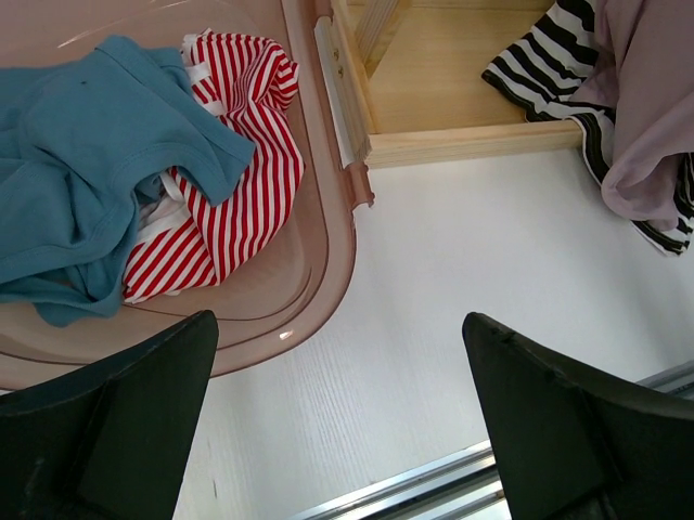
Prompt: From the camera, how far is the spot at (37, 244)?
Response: 11.9 in

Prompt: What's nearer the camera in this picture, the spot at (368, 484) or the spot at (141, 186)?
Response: The spot at (141, 186)

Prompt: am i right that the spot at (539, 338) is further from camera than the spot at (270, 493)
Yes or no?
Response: Yes

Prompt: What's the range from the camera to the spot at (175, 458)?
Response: 4.3 in

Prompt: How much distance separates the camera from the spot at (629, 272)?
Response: 21.5 in

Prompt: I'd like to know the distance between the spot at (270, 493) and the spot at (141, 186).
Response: 11.2 in

